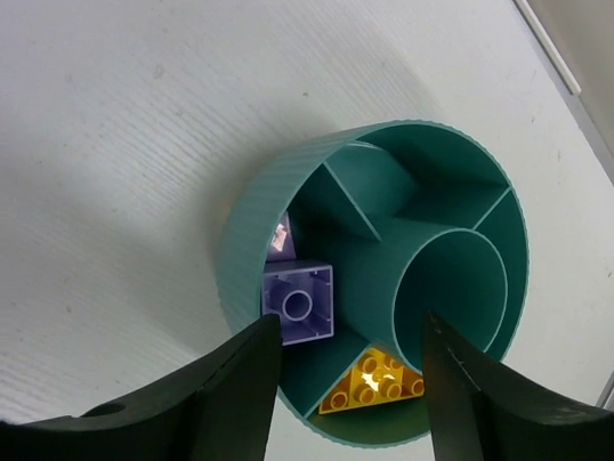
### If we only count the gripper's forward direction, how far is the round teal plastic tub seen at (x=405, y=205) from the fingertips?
4.8 in.

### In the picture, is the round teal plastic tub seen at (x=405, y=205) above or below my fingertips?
Above.

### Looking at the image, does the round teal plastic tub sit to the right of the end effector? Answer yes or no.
Yes.

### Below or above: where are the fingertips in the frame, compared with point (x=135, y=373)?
Above.

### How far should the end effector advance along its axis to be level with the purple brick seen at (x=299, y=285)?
1.3 in.

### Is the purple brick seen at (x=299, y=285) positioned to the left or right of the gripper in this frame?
Left.

